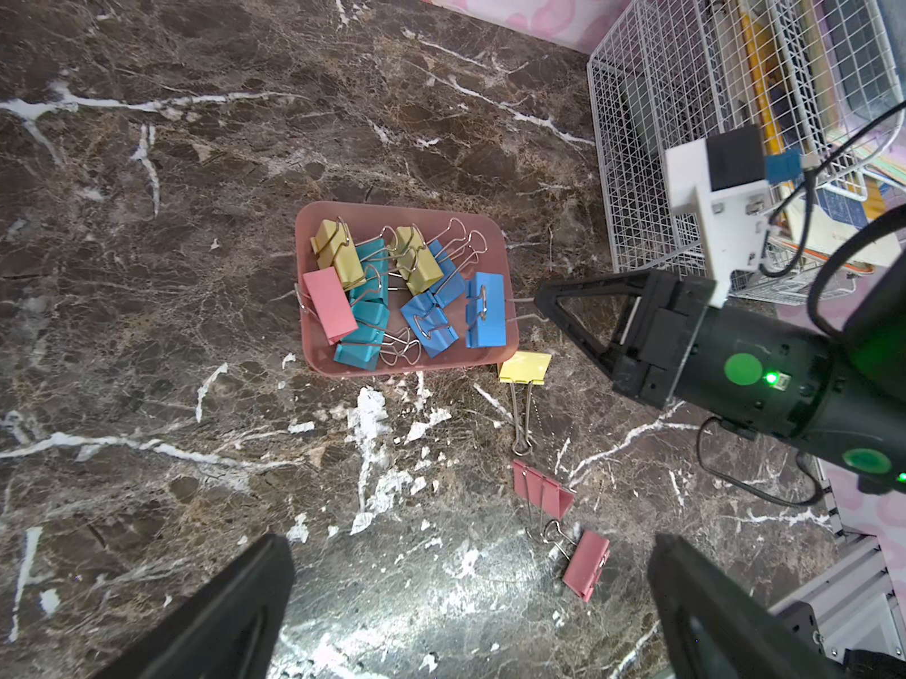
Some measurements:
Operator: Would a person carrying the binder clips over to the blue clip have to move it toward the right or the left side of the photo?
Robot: right
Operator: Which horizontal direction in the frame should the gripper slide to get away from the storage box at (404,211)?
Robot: right
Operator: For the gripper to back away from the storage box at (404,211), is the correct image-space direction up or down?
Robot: down
